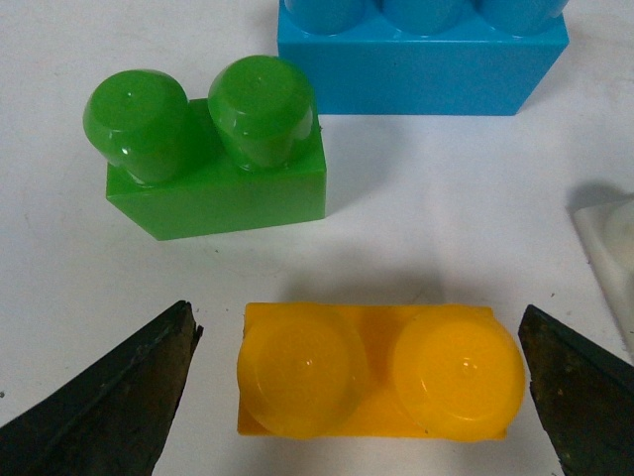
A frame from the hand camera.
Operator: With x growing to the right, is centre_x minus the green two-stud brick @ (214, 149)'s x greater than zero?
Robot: yes
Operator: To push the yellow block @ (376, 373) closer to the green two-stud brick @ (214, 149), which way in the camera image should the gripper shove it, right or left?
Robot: left
